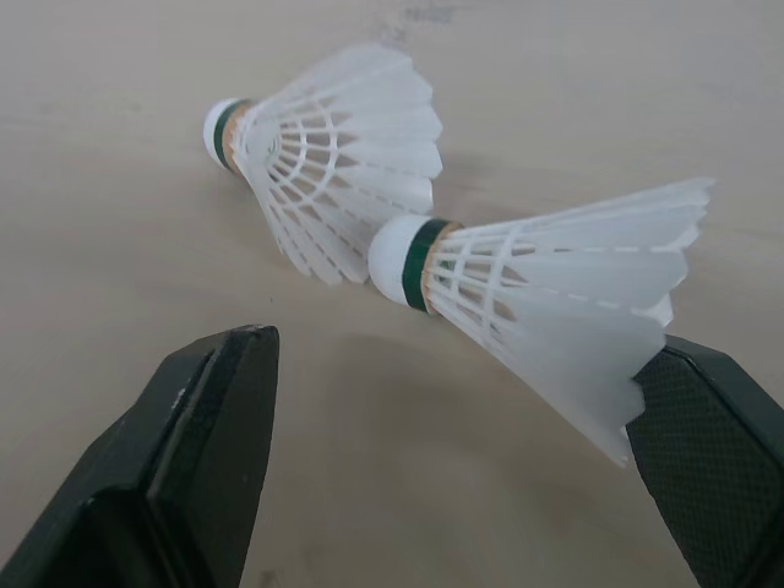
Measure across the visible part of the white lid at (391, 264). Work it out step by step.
Real size ≈ 2.2 cm
Edge pixels: (383, 293), (405, 215)
Apparent size = √((405 − 383)² + (293 − 215)²) = 81 px
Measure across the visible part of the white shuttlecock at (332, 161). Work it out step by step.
Real size ≈ 6.5 cm
Edge pixels: (264, 212), (430, 89)
Apparent size = √((430 − 264)² + (212 − 89)²) = 207 px
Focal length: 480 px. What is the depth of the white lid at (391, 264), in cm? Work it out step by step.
Depth = focal length × real size / apparent size = 480 × 2.2 / 81 = 13.0 cm
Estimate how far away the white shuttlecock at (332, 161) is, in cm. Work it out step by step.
Depth = focal length × real size / apparent size = 480 × 6.5 / 207 = 15.1 cm
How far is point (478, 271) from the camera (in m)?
0.109
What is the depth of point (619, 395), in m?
0.083
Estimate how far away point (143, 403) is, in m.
0.064
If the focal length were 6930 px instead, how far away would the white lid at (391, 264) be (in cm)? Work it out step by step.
Depth = focal length × real size / apparent size = 6930 × 2.2 / 81 = 188.2 cm
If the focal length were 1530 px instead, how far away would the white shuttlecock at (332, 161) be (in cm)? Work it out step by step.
Depth = focal length × real size / apparent size = 1530 × 6.5 / 207 = 48.0 cm
